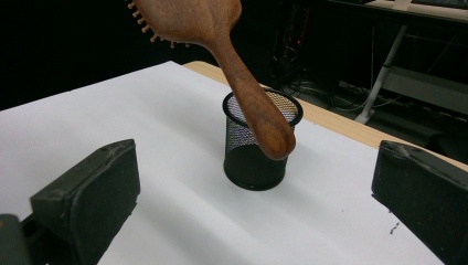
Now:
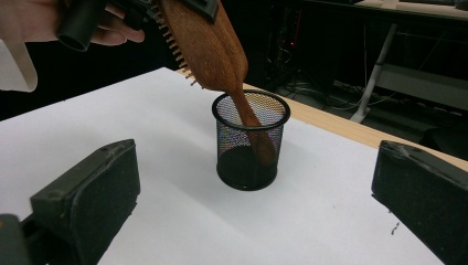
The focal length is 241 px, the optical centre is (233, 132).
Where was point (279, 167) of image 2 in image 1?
[288, 167]
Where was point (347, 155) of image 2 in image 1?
[355, 157]
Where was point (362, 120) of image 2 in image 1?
[367, 122]
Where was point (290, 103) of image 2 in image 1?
[300, 102]
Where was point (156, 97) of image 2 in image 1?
[162, 91]
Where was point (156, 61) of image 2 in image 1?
[163, 54]
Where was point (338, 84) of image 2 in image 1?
[343, 85]
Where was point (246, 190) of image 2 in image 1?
[253, 190]
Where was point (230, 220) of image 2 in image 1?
[236, 219]
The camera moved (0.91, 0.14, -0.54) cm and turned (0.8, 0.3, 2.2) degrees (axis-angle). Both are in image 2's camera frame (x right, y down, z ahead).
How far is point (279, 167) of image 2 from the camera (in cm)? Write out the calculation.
Match in image 1: (288, 167)
Lens distortion: small
With the camera's turn undone = (288, 167) rotated by (-0.8, -0.3, -2.2) degrees = (288, 168)
Shift in x = 288 - 279 = 9 px, too small to triangulate
Estimated depth ≈ 33.6 cm
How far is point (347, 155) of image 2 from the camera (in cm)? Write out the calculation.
Match in image 1: (355, 157)
Lens distortion: small
With the camera's turn undone = (355, 157) rotated by (-0.8, -0.3, -2.2) degrees = (355, 156)
Shift in x = 355 - 347 = 8 px, too small to triangulate
Estimated depth ≈ 36.0 cm
